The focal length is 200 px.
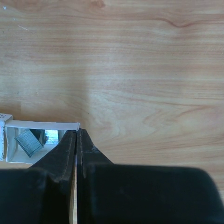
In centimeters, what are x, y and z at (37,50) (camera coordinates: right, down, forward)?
(-5.3, -4.5, 13.7)

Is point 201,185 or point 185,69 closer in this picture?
point 201,185

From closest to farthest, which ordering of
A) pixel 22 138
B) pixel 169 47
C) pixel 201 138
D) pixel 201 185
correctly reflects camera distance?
pixel 201 185, pixel 22 138, pixel 169 47, pixel 201 138

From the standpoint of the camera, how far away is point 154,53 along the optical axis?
156 mm

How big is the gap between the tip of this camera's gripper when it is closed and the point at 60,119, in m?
0.017

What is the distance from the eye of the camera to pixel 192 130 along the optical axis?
0.182m

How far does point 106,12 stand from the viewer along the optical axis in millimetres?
140

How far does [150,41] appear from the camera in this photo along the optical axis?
15.2 cm

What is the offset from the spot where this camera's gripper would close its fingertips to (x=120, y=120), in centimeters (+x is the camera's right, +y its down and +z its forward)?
(3.9, -1.1, 2.0)

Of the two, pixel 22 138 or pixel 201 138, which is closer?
pixel 22 138

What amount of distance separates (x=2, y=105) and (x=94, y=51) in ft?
0.267

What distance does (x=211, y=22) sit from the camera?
0.158 m

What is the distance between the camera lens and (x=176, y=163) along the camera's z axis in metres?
0.189

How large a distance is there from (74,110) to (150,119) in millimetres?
63

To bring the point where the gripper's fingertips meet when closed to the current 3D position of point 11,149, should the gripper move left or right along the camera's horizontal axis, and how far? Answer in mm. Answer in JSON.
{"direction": "left", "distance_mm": 40}

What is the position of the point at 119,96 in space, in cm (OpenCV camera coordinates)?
(0.5, -1.2, 16.0)

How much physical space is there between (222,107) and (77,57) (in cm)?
12.5

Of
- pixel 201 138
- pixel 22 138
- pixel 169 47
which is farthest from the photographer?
pixel 201 138

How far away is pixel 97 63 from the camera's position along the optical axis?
14.9cm

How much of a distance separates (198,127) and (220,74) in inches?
1.74

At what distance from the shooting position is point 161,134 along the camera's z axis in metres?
0.177

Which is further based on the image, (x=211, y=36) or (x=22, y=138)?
(x=211, y=36)

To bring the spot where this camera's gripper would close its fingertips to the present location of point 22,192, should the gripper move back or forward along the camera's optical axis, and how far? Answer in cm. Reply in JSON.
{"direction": "back", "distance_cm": 11.6}

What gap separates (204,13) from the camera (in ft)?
0.507

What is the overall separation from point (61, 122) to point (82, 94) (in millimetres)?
27

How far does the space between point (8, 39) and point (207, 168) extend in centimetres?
19.9

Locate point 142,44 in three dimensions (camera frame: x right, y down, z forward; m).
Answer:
(0.021, -0.050, 0.151)
